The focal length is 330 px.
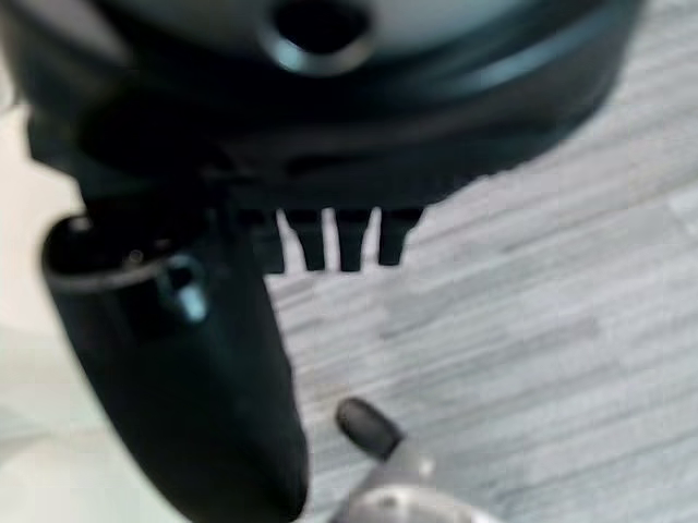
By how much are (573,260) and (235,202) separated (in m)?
0.655

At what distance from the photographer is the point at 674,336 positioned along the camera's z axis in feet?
1.678

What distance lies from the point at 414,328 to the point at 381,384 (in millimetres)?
113

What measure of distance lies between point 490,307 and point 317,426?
0.362m

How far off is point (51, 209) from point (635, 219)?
34.21 inches

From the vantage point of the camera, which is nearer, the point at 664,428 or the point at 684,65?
the point at 664,428

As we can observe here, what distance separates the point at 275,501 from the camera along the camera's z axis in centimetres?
8.8

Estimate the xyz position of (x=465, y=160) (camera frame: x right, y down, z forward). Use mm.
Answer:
(22, -21, 62)

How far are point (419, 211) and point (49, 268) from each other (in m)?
0.094

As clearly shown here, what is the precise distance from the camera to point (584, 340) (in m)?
0.533

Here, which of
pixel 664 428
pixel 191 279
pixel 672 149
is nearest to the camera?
pixel 191 279

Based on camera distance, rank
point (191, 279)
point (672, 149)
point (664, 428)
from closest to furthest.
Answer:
point (191, 279), point (664, 428), point (672, 149)

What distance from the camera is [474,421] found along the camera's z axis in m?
0.523

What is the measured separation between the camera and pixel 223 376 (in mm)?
72

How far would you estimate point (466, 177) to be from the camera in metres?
0.068

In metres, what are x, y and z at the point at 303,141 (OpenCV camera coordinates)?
(-0.007, -0.022, 0.054)

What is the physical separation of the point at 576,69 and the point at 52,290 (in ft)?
0.337

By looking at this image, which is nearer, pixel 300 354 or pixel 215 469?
pixel 215 469

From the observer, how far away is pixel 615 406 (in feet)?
1.633

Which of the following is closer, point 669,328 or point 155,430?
point 155,430

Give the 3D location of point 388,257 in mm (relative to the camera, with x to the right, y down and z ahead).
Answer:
(20, -7, 156)

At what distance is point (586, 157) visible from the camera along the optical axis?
24.97 inches

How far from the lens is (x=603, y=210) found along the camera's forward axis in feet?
1.949
